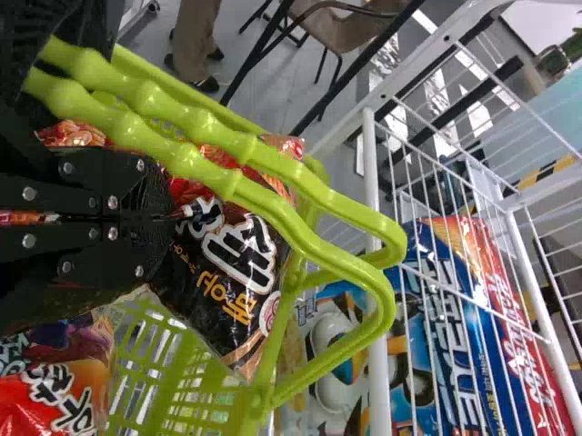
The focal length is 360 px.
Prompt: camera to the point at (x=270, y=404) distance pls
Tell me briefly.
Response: The point at (x=270, y=404) has a depth from the camera of 221 mm.

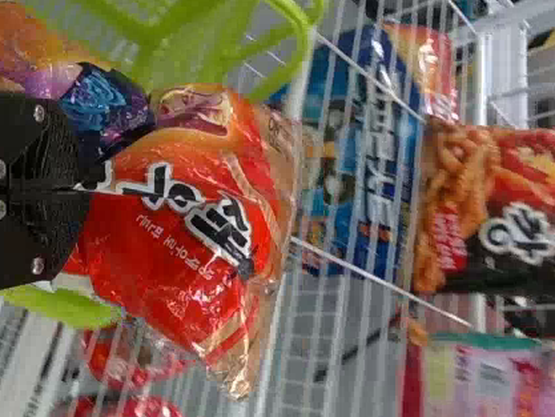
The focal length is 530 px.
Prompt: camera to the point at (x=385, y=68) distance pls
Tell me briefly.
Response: The point at (x=385, y=68) has a depth from the camera of 518 mm.

